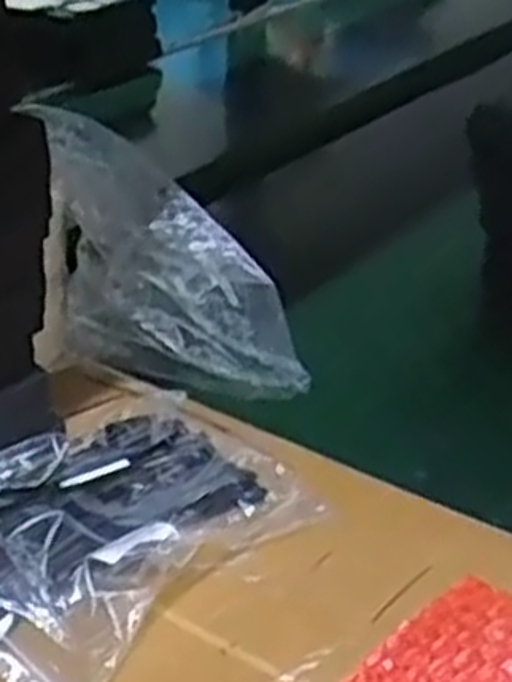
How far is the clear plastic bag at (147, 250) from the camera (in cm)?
65.7
